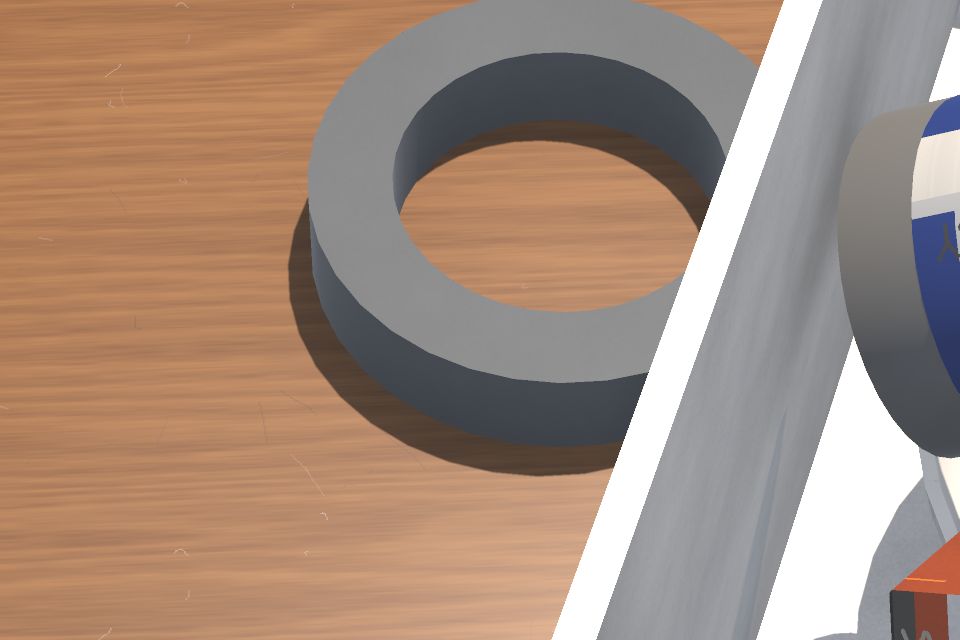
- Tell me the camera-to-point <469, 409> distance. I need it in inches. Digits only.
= 29.1
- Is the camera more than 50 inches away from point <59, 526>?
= no
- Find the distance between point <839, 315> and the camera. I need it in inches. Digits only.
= 27.9
